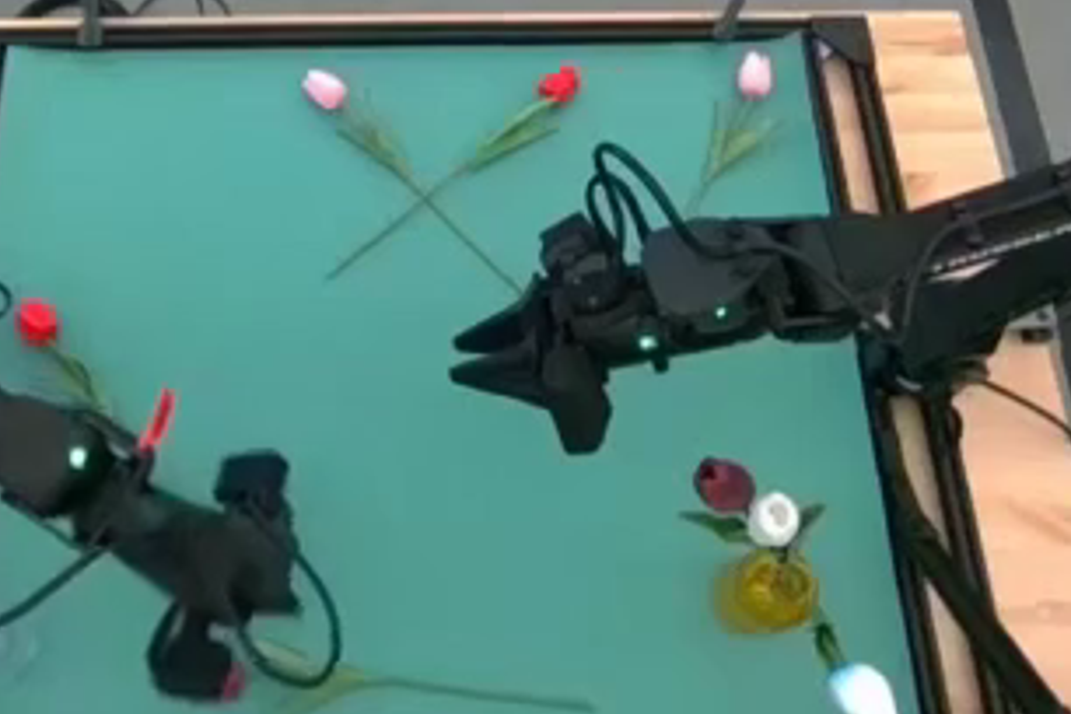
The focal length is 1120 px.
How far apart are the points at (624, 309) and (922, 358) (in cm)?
33.5
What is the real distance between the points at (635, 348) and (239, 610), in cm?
34.8
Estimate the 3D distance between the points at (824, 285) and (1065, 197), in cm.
14.9
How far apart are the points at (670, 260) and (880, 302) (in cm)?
15.2
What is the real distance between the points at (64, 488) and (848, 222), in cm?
53.6
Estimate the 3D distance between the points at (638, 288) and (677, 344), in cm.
4.4
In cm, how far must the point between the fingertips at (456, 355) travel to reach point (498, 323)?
3.8
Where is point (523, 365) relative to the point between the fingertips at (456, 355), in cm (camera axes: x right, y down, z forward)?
4.2, 0.1, -4.3
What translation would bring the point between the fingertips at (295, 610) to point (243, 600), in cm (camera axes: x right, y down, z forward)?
-3.3, -3.1, -6.3
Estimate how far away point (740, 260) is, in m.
0.656
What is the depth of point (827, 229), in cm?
71.9
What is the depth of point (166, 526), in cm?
69.4
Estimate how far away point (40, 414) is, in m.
0.722
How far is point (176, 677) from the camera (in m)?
0.775
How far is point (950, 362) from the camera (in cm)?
90.1
